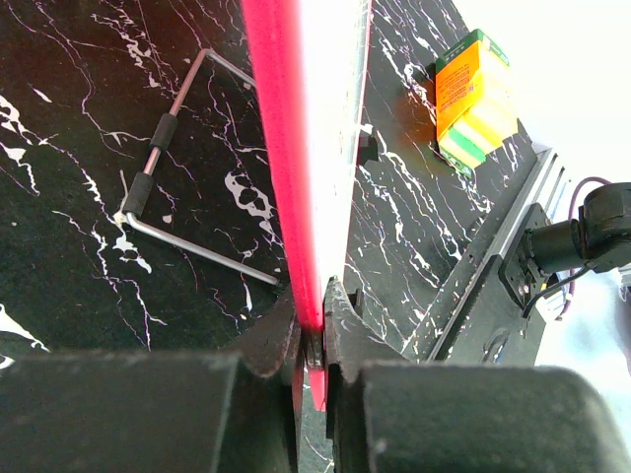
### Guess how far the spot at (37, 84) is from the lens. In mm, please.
214 millimetres.

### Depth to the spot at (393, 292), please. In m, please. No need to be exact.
Somewhere near 0.34 metres.

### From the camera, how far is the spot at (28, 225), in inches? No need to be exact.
Roughly 8 inches.

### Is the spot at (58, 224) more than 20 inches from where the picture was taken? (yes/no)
No

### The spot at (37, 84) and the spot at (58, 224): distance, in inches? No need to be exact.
The distance is about 3 inches.

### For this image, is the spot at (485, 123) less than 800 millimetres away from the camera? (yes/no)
Yes

